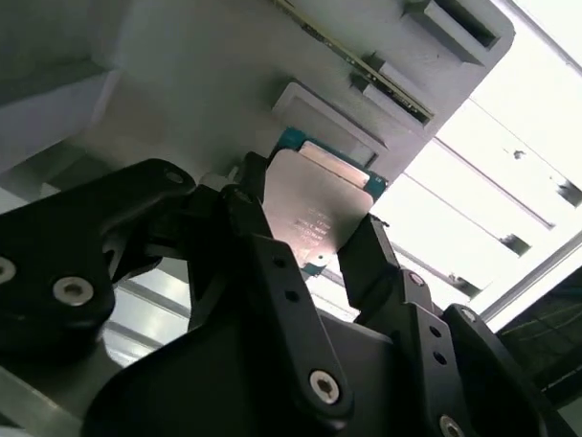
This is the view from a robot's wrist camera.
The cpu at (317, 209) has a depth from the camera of 144 millimeters.
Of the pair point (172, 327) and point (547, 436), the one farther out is point (172, 327).
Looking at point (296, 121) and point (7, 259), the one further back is point (296, 121).
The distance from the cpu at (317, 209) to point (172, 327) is 162 millimeters.
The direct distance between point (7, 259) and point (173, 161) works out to 138 millimeters.
